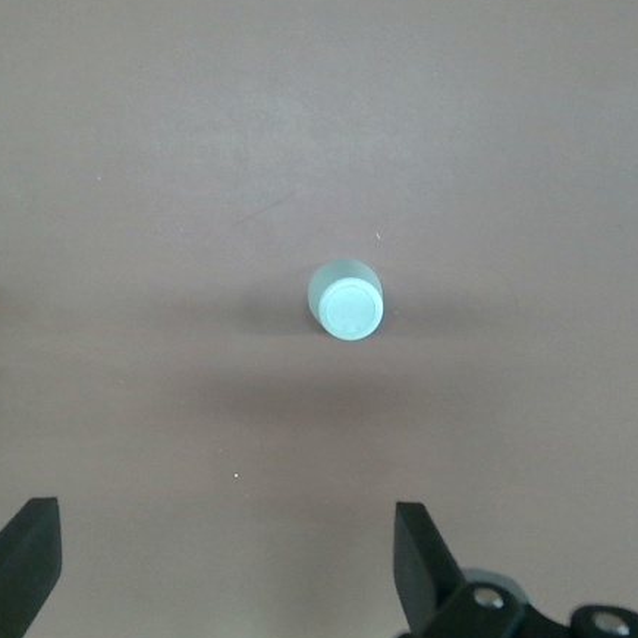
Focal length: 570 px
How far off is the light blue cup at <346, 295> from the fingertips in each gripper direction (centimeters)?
Move 8.0 cm right, 3.3 cm up and 33.5 cm forward.
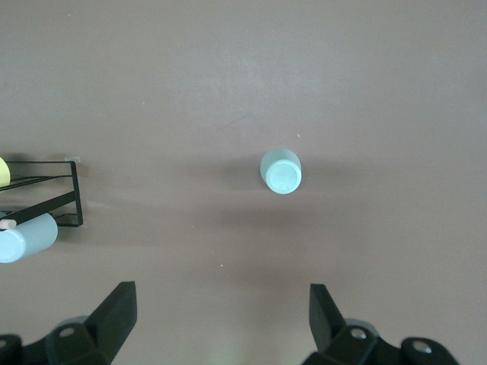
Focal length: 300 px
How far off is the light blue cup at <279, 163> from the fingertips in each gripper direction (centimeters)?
Move 6.7 cm right, 5.6 cm up and 30.4 cm forward.
